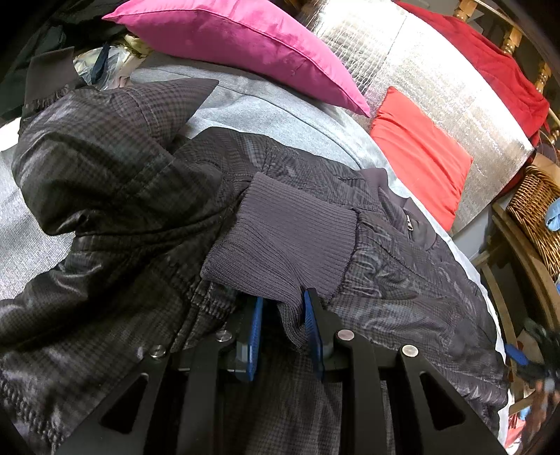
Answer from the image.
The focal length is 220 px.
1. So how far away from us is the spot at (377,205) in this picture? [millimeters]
244 millimeters.
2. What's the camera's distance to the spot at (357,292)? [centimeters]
13.7 centimeters.
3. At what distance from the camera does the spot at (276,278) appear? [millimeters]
109 millimeters.
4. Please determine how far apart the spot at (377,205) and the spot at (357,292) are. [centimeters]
14.9 centimeters.
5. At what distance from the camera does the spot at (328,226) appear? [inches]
5.5 inches.
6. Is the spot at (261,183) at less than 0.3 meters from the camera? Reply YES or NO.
YES.
